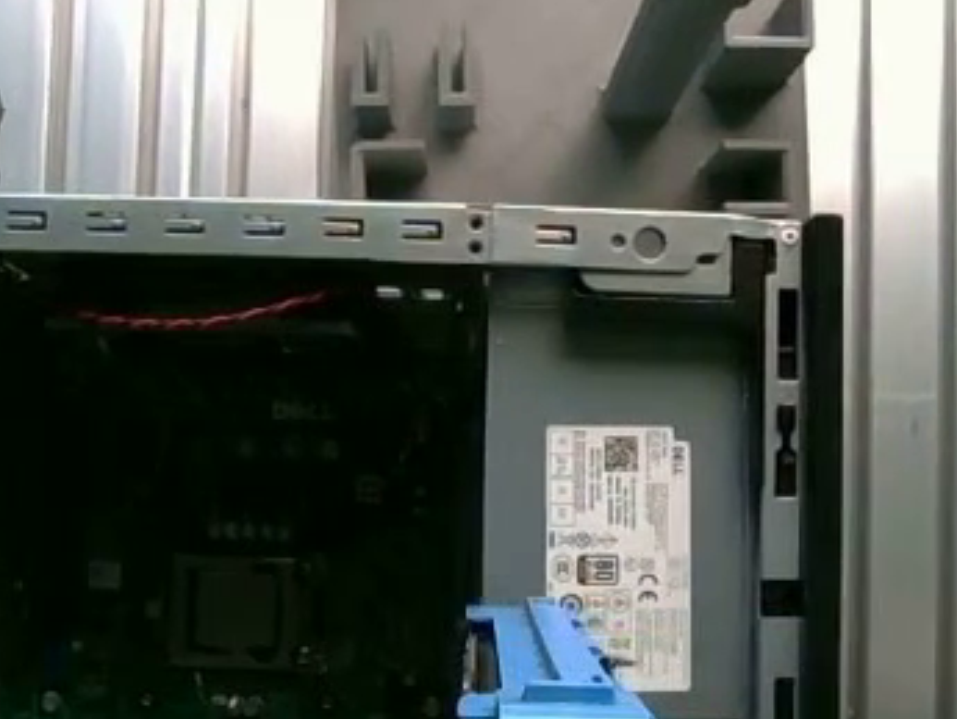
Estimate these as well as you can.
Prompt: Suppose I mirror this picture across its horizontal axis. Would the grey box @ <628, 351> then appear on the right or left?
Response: right

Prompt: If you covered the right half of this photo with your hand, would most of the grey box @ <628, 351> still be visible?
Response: no

